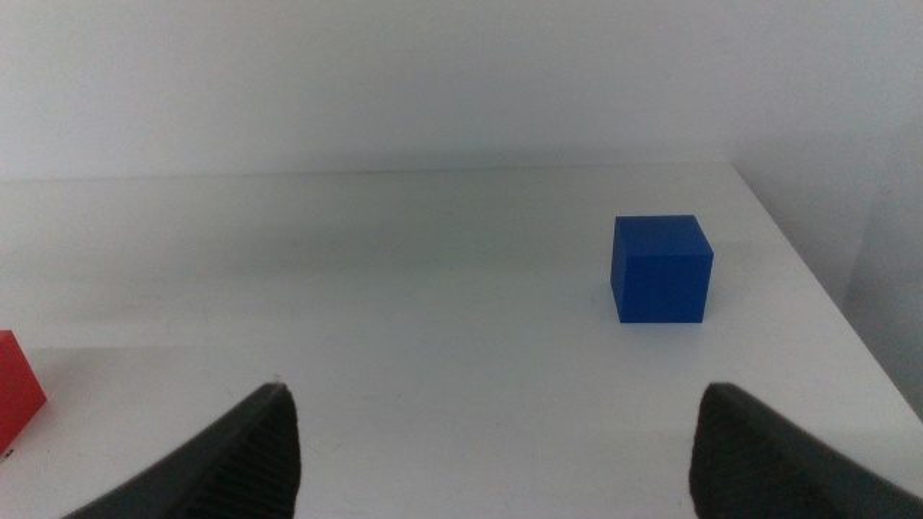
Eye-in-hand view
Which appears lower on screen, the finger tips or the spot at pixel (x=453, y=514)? The spot at pixel (x=453, y=514) is lower in the shot.
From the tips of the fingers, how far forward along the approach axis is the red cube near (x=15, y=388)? About 201 mm, forward only.
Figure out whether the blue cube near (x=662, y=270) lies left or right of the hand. Should be right.
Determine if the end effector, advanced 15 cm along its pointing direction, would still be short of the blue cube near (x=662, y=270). Yes.
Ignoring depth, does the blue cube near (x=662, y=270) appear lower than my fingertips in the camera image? No.
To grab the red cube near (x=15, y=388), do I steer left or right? Left, as far as I can tell.
